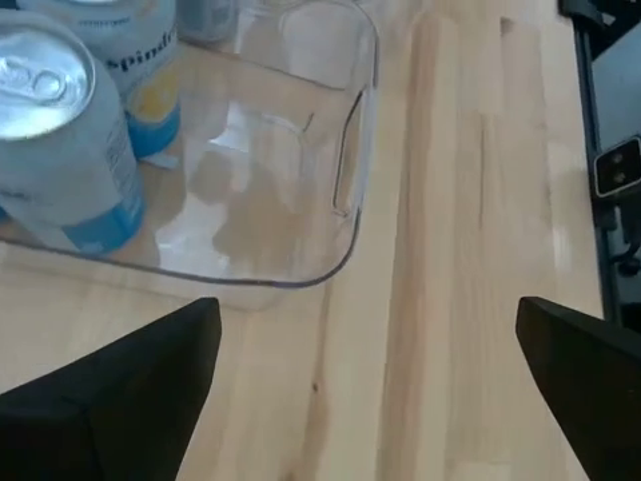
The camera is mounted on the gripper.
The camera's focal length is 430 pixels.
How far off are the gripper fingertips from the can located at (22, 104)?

Roughly 5.5 inches.

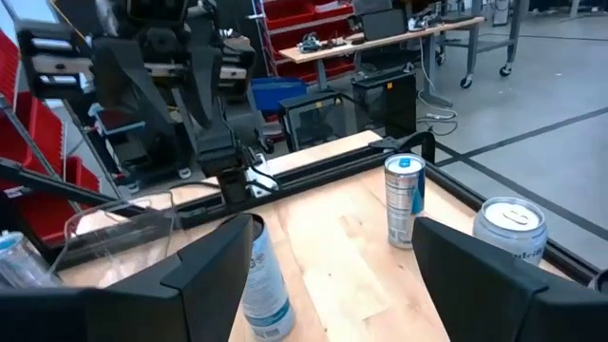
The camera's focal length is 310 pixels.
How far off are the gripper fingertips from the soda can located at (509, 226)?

Roughly 10.8 inches.

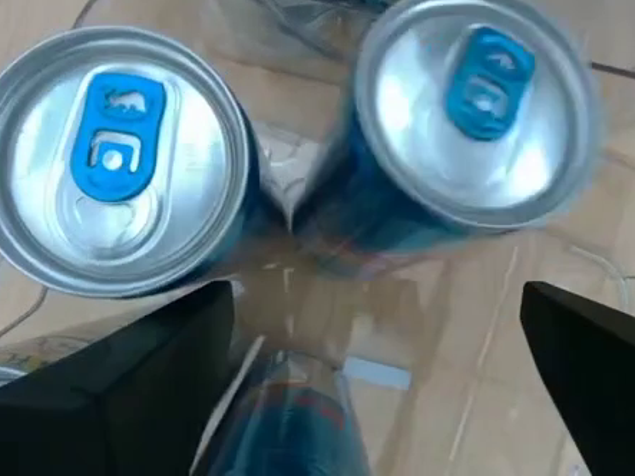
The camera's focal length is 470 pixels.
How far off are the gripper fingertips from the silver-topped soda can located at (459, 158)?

Roughly 1.7 inches.

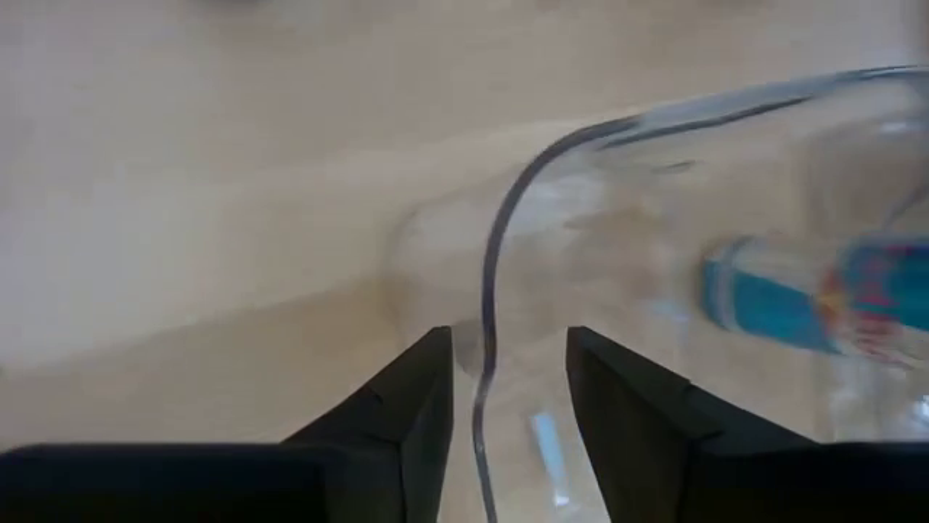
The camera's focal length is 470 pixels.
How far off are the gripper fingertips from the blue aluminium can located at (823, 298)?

Roughly 7.3 inches.

